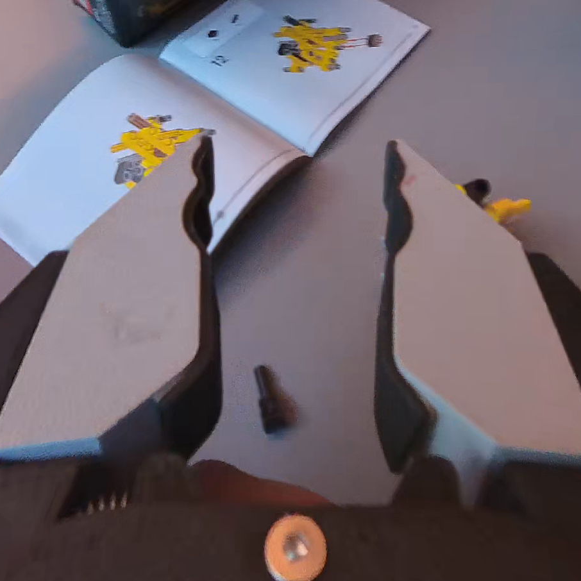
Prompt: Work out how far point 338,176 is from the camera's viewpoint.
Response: Roughly 24.3 cm from the viewpoint.

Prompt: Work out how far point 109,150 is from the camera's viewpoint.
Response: Roughly 21.6 cm from the viewpoint.

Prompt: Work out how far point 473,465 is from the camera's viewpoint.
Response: Roughly 6.9 cm from the viewpoint.

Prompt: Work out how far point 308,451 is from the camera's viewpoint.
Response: Roughly 20.4 cm from the viewpoint.

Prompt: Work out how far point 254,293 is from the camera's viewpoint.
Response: Roughly 22.1 cm from the viewpoint.

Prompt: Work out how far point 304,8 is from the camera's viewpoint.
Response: Roughly 27.7 cm from the viewpoint.

